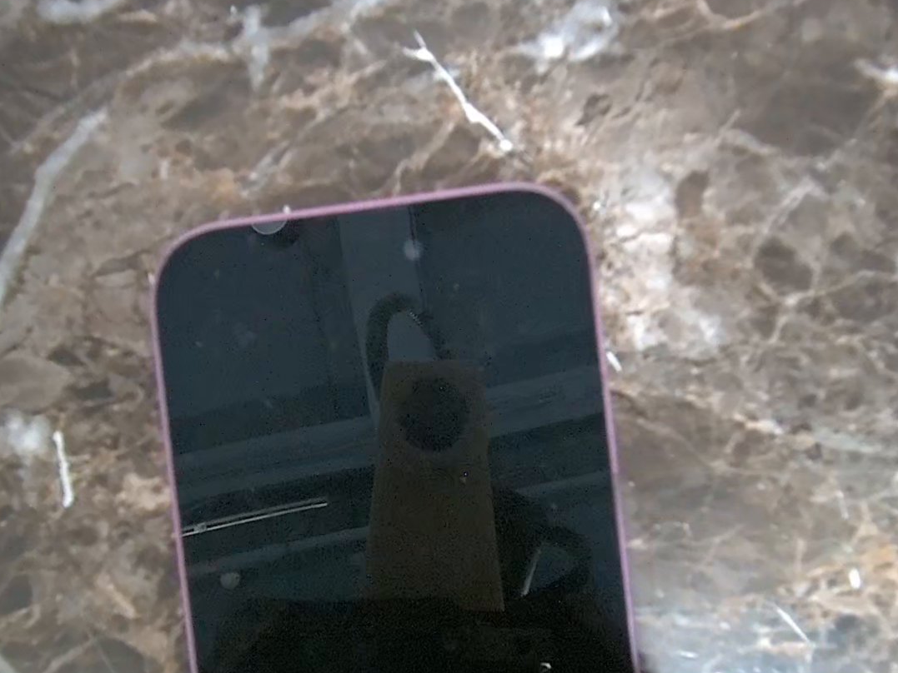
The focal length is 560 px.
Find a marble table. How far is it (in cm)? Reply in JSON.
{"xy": [846, 355], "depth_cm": 9.9}
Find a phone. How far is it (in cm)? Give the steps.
Pixel: (385, 440)
Edges: (183, 593), (619, 546)
Size in pixels = sqrt((619 - 183)**2 + (593 - 546)**2) = 439 px
Physical size ~ 7.4 cm
Depth = focal length * physical size / size in pixels = 560 * 7.4 / 439 = 9.4 cm
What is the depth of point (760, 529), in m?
0.099
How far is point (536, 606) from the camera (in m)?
0.092
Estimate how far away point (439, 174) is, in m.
0.100
